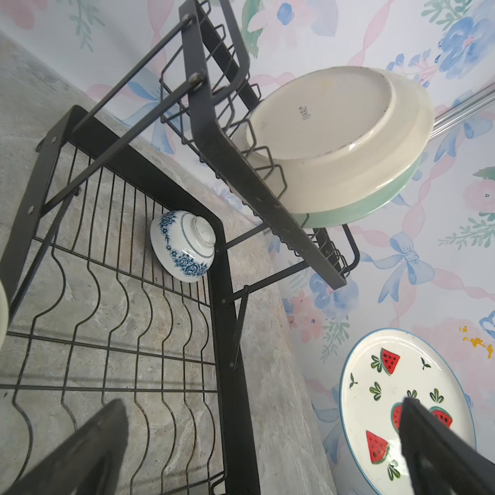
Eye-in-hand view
<question>To put the blue-and-white patterned bowl seen at (180, 232) where the cream plate seen at (395, 368) is, should it go right or left in the photo?</question>
<answer>right</answer>
<question>In image coordinates, must the cream plate seen at (395, 368) move up or down to reach the blue-and-white patterned bowl seen at (180, 232)?</question>
<answer>up</answer>
